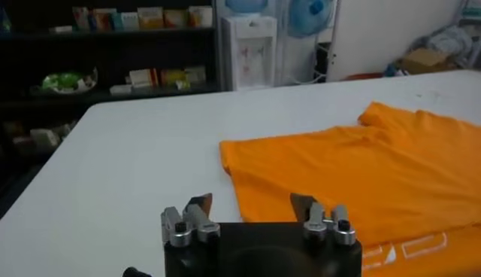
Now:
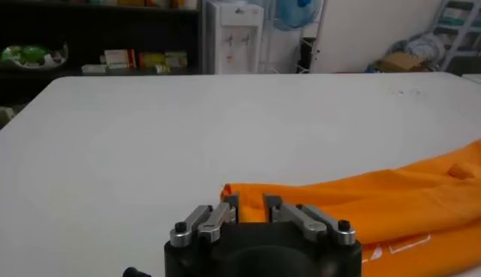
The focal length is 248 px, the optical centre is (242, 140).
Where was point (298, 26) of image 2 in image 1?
[312, 33]
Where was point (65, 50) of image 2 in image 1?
[95, 74]
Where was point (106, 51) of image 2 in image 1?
[130, 72]
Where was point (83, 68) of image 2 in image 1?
[111, 89]
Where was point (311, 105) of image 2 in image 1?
[326, 116]
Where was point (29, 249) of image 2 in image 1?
[84, 260]
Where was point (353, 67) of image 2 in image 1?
[372, 68]
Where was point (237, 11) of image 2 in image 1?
[250, 25]
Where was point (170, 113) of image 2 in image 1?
[193, 132]
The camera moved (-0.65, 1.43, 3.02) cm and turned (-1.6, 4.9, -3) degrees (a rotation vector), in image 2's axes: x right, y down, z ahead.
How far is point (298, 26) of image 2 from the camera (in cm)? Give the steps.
In image 1: (312, 33)
Lens distortion: small
With the camera's turn undone = (312, 33) rotated by (1.6, -4.9, 3) degrees = (296, 30)
Disparity in y = 30 - 26 = 4 px, too small to triangulate
Depth by eye ≈ 157.5 cm
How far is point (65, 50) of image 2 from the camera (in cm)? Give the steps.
In image 1: (95, 74)
Lens distortion: small
With the camera's turn undone = (95, 74) rotated by (1.6, -4.9, 3) degrees = (67, 54)
Disparity in y = 54 - 50 = 4 px, too small to triangulate
Depth by eye ≈ 155.0 cm
